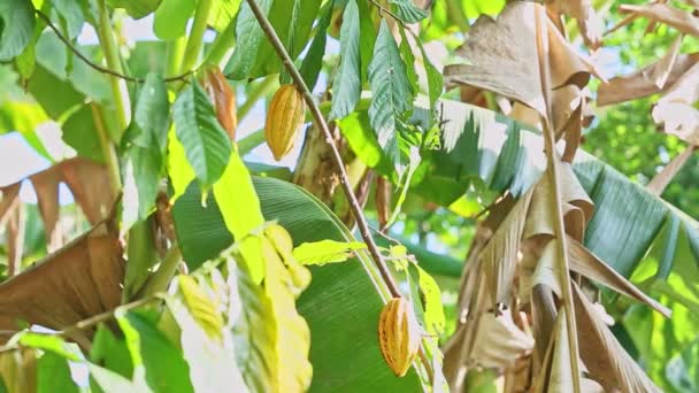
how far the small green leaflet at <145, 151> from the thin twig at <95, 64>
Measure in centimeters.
~48 cm
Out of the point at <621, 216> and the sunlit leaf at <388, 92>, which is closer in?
the sunlit leaf at <388, 92>
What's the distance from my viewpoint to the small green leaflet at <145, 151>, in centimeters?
~264 cm
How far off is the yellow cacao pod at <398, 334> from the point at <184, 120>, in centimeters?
~57 cm
